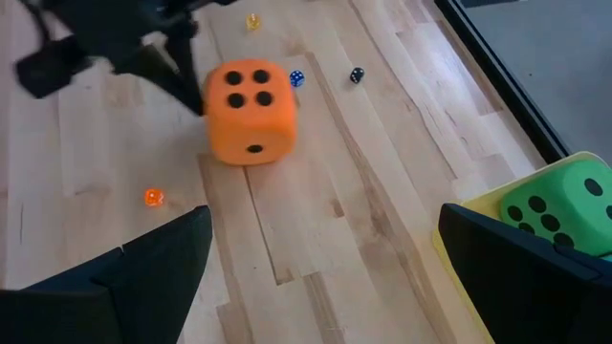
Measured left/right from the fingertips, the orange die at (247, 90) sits 6.2 centimeters left.
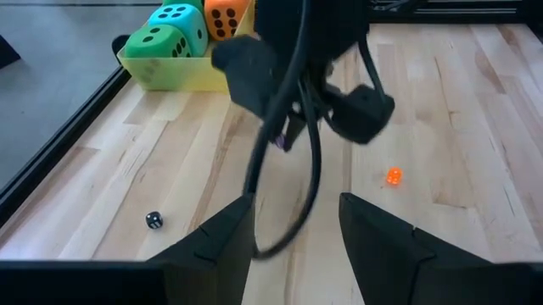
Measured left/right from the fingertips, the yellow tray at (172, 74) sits 17.5 centimeters left.
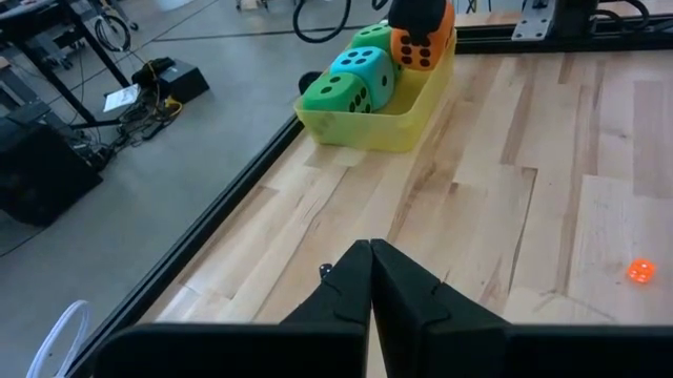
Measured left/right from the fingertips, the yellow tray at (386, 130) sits 5.2 centimeters right.
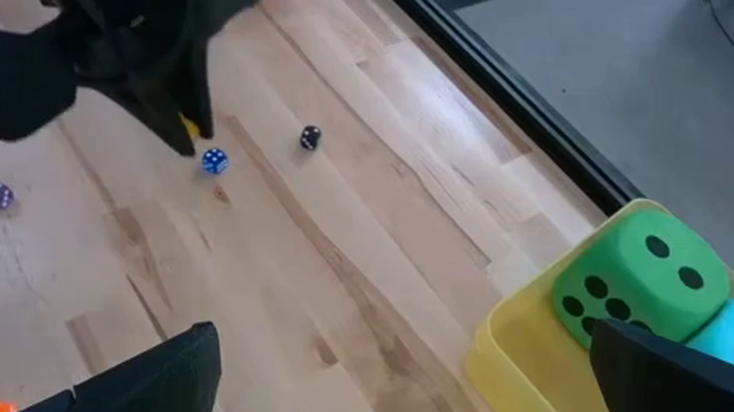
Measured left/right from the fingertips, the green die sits 15.6 centimeters right.
